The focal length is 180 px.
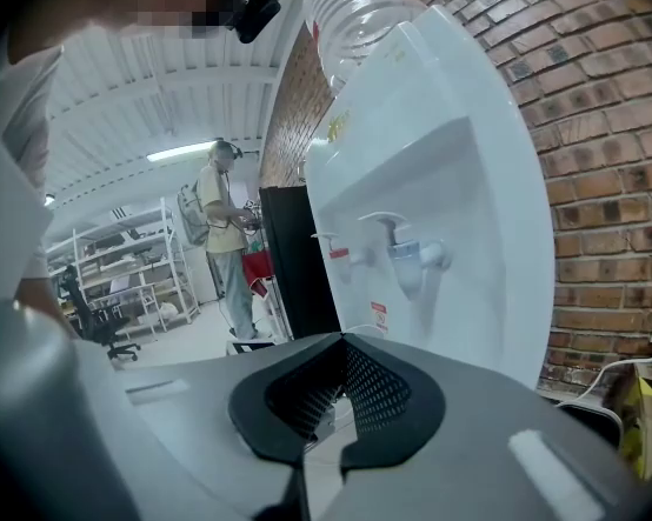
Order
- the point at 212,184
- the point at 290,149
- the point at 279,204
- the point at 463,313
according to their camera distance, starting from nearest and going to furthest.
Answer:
the point at 463,313, the point at 279,204, the point at 212,184, the point at 290,149

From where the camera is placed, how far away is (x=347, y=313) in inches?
11.75

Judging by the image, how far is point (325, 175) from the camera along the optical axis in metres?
0.222

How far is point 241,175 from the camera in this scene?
3.323 metres

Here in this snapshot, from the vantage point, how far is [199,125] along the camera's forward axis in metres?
2.040

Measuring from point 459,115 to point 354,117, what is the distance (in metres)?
0.104

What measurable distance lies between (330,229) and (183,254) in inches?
138.16

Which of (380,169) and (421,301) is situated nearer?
(380,169)

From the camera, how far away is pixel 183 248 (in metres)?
2.913

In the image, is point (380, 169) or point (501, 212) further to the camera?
point (380, 169)

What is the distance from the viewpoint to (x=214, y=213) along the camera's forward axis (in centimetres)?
110.2

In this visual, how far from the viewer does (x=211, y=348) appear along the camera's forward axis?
1.636 metres

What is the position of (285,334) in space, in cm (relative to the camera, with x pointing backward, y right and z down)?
(-136.7, -33.0, 59.0)

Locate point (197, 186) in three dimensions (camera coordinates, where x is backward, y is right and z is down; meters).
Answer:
(-1.075, -0.920, -0.509)

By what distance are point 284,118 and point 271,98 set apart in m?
0.654

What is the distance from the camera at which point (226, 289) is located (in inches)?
49.90

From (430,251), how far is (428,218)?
0.096 ft

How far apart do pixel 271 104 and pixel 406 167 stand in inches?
101.06

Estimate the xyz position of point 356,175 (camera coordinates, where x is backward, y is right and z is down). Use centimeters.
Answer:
(-16.4, 2.9, -8.4)

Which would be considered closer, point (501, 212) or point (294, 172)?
point (501, 212)

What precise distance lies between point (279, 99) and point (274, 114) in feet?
0.814

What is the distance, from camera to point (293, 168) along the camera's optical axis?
1.526m

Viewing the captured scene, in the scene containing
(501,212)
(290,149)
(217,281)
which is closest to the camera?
(501,212)
